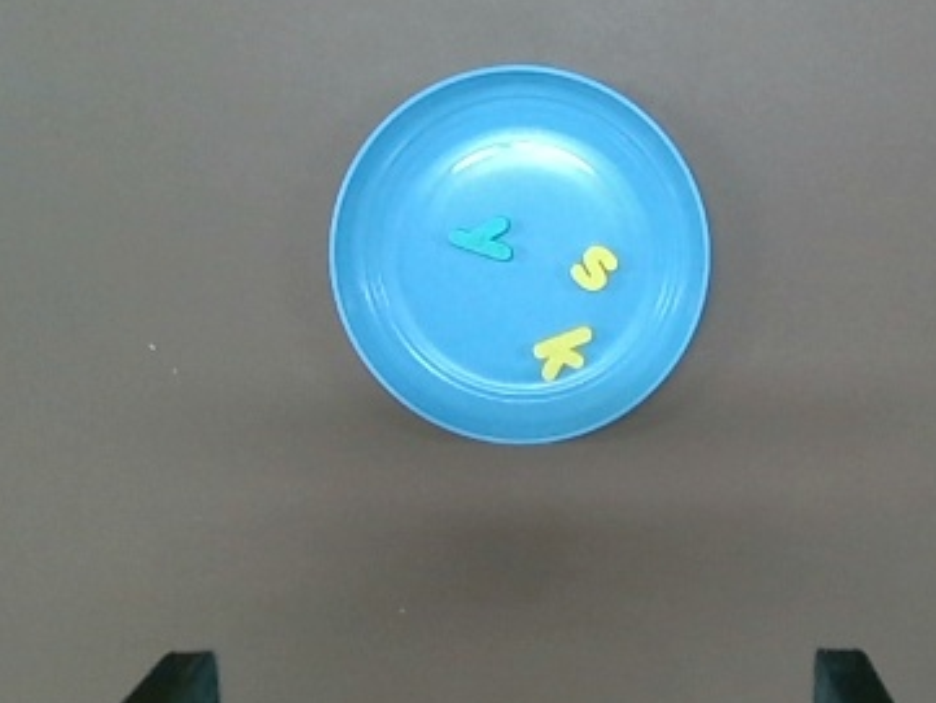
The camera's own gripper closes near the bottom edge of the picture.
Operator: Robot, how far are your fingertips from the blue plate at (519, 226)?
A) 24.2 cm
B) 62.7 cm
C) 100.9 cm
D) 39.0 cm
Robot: D
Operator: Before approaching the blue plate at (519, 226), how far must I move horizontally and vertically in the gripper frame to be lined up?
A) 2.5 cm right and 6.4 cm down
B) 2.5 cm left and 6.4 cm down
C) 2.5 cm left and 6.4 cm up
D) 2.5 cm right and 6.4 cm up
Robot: C
